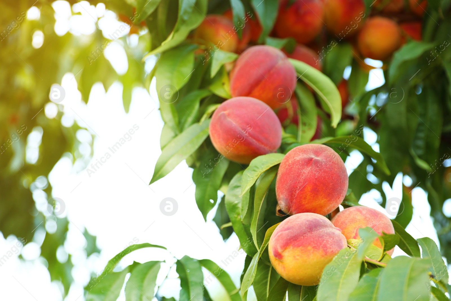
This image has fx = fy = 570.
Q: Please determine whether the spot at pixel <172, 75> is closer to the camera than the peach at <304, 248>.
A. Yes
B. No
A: B
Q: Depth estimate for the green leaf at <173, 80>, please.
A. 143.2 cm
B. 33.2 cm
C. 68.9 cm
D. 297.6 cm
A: C
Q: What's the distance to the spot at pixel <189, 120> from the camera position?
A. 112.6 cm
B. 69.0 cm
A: B
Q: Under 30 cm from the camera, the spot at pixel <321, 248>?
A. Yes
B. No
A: B
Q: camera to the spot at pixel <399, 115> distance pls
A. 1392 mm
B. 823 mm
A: B
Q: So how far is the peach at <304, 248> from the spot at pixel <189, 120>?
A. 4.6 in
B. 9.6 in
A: B
